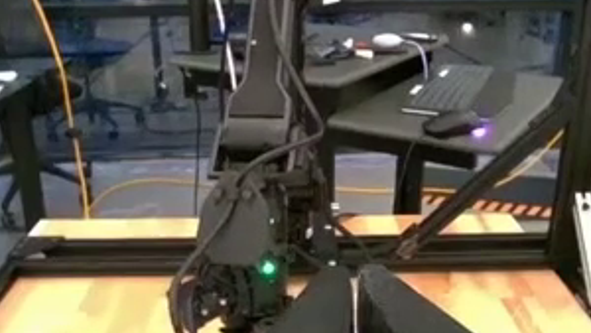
- Out of pixel <194, 75> and pixel <60, 6>, which one is the farther away?
= pixel <60, 6>
- Depth reading at pixel <111, 156>, in metres?
= 3.59
- For pixel <231, 249> and pixel <26, 36>, whose distance to the camera is larger?
= pixel <26, 36>
